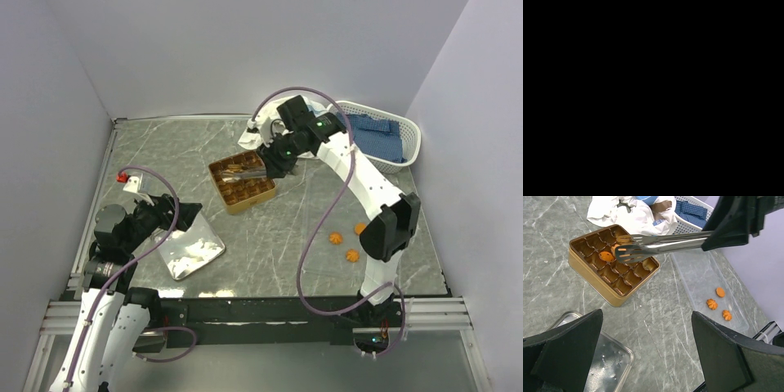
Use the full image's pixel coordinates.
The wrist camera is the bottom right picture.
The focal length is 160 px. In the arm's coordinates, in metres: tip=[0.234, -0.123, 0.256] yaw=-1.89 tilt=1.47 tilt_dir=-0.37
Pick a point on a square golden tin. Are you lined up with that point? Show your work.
Square golden tin: pixel (590, 274)
Where the gripper would land if lowered vertically: (597, 359)
Error right in the picture ~ -0.060 m
Error up in the picture ~ 0.175 m
Picture right, in the arm's axes = (cos(yaw), sin(yaw)) = (cos(-1.89), sin(-1.89)) = (-0.314, -0.949)
Picture up, in the arm's axes = (-sin(yaw), cos(yaw)) = (0.949, -0.314)
Move = error right * picture right + error up * picture up = -0.060 * (-0.314, -0.949) + 0.175 * (0.949, -0.314) = (0.185, 0.002) m
New position = tip + move = (0.234, -0.123) + (0.185, 0.002) = (0.419, -0.121) m
Distance to move = sqrt(0.185**2 + 0.002**2) = 0.185 m
Lined up (within 0.02 m)? 0.185 >= 0.02, so no
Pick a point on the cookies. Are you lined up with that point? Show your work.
Cookies: pixel (606, 257)
Where the gripper would land if lowered vertically: (597, 359)
Error right in the picture ~ -0.034 m (measured in the arm's xy plane; from this camera angle, the point appears right of the landing spot)
Error up in the picture ~ 0.239 m
Picture right, in the arm's axes = (cos(yaw), sin(yaw)) = (cos(-1.89), sin(-1.89)) = (-0.314, -0.949)
Picture up, in the arm's axes = (-sin(yaw), cos(yaw)) = (0.949, -0.314)
Move = error right * picture right + error up * picture up = -0.034 * (-0.314, -0.949) + 0.239 * (0.949, -0.314) = (0.237, -0.043) m
New position = tip + move = (0.234, -0.123) + (0.237, -0.043) = (0.471, -0.166) m
Distance to move = sqrt(0.237**2 + (-0.043)**2) = 0.241 m
Lined up (within 0.02 m)? 0.241 >= 0.02, so no
